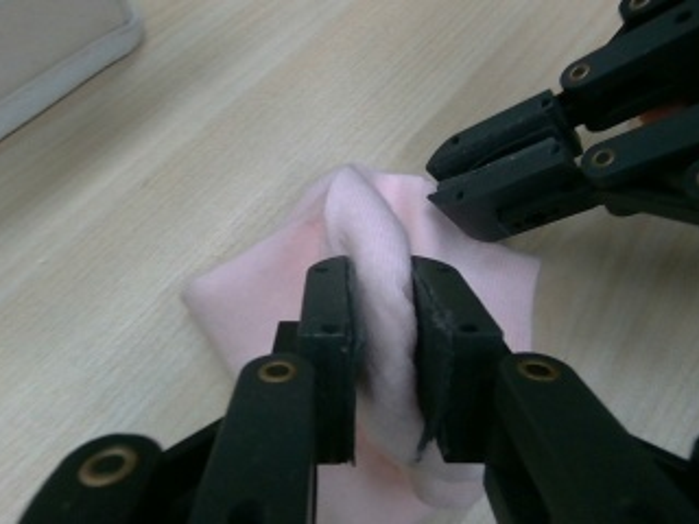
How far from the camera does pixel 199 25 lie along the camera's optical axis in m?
0.17

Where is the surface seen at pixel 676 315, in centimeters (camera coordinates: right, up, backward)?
(11.3, -1.8, -16.4)

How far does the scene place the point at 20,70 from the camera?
140 millimetres

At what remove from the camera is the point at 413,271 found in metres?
0.10

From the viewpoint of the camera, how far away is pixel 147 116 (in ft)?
0.53

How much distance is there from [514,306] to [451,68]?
0.316ft

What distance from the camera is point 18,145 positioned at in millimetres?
151

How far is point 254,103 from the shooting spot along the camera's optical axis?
0.552 feet

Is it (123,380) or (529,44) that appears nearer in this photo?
(123,380)

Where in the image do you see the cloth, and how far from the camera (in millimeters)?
(365, 212), 101 millimeters

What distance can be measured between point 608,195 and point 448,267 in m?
0.05

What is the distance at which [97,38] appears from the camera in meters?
0.15

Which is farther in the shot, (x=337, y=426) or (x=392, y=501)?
(x=392, y=501)

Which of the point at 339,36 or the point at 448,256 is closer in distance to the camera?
the point at 448,256

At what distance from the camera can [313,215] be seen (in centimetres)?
15.2

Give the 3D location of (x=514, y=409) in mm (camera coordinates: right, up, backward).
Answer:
(21, -19, -62)

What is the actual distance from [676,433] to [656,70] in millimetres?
111

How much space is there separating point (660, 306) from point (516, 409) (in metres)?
0.14
